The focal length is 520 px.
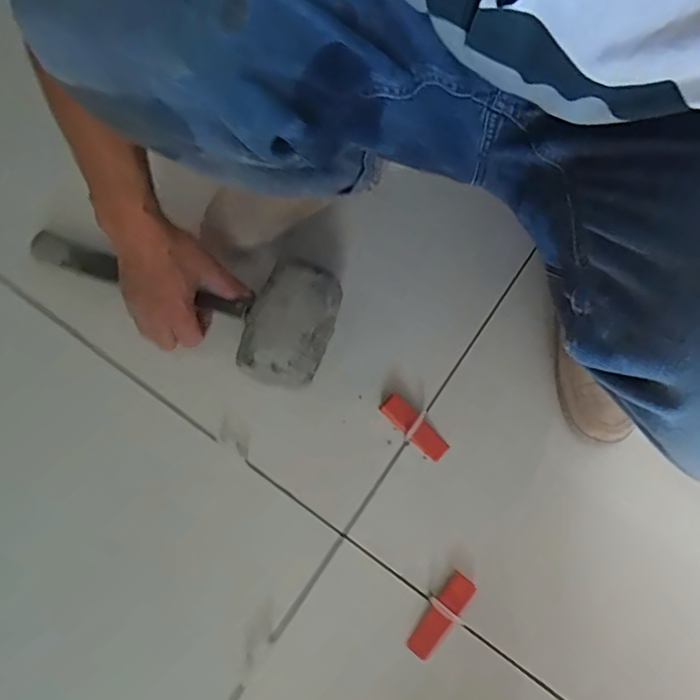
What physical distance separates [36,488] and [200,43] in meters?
0.490

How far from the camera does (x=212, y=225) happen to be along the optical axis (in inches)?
20.65

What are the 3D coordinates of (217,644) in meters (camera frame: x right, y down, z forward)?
(-0.111, 0.246, 0.437)

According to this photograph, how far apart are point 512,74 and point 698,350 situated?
5.77 inches

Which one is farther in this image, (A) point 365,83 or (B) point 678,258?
(A) point 365,83

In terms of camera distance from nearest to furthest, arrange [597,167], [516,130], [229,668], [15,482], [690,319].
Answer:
[690,319] < [597,167] < [516,130] < [229,668] < [15,482]

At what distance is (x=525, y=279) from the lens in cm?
54.8

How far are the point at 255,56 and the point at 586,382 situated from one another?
1.317 ft

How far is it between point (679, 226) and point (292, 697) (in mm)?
453

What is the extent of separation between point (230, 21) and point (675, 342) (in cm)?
20.6

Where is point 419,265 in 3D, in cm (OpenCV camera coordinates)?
(7.5, -9.1, 56.3)

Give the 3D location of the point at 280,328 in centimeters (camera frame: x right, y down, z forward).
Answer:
(-5.9, -1.8, 43.9)

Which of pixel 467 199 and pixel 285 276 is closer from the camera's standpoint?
pixel 285 276

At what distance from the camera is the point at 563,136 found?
0.292 meters

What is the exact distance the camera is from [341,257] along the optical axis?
1.756 feet

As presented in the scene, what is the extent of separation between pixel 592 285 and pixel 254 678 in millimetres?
397

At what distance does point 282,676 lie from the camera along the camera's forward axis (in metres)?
0.438

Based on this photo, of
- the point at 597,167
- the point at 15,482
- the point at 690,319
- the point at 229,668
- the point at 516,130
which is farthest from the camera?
the point at 15,482

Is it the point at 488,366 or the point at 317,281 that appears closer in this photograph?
the point at 317,281

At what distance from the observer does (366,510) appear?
0.469m

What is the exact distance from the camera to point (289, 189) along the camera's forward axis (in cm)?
42.1

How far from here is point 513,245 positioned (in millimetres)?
581

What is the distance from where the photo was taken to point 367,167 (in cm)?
48.8
